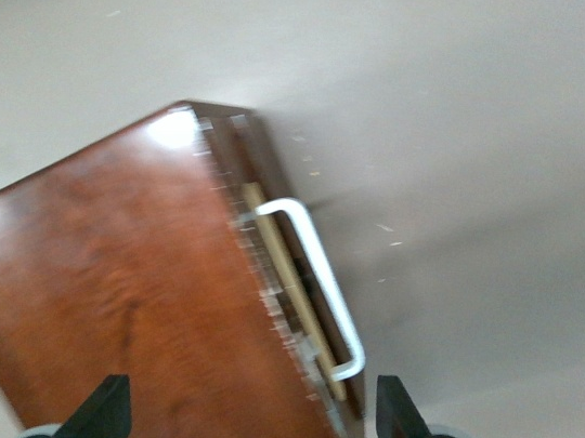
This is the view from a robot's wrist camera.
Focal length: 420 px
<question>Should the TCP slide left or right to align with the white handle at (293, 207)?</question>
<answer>right</answer>
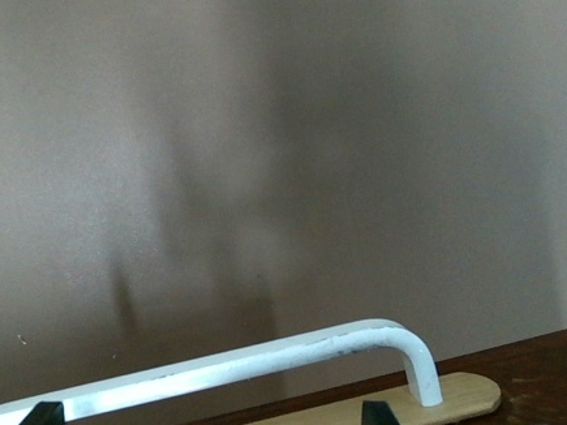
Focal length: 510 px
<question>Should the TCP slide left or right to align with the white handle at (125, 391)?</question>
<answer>left</answer>
